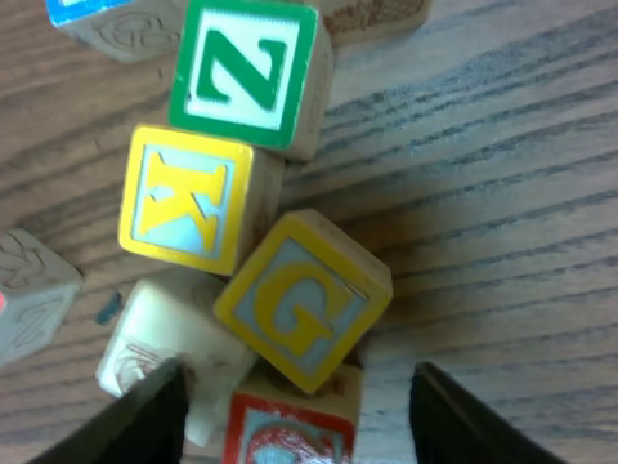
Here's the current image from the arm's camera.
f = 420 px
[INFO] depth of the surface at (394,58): 115 millimeters
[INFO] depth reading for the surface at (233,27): 91 millimeters
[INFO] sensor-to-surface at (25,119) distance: 135 millimeters
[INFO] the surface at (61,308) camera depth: 132 millimeters
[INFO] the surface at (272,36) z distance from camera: 89 millimeters
